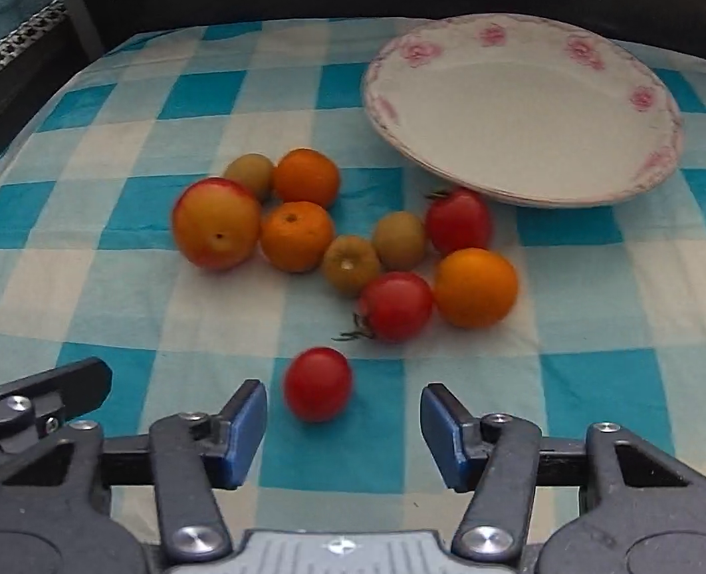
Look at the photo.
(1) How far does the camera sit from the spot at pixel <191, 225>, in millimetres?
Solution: Approximately 211 mm
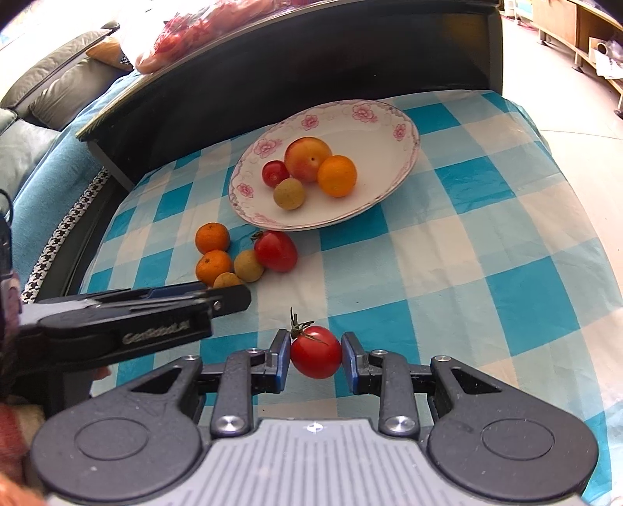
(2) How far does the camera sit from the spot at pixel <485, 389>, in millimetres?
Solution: Approximately 68 mm
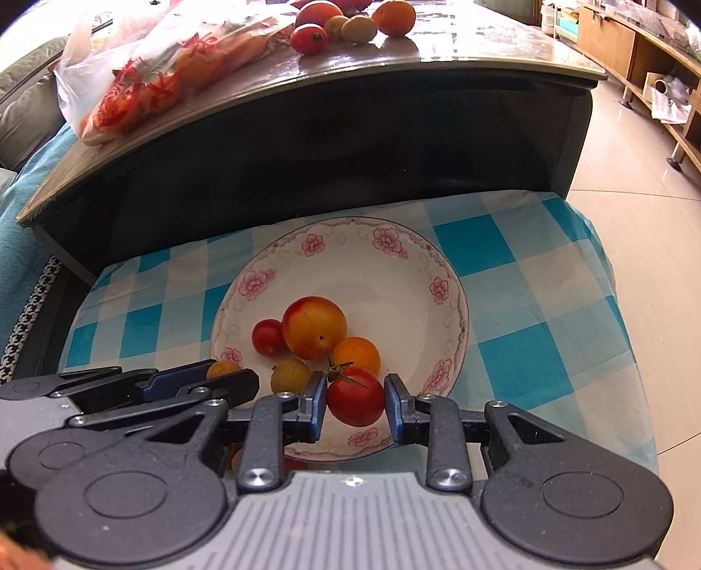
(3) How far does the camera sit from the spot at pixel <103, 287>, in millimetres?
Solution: Approximately 337 mm
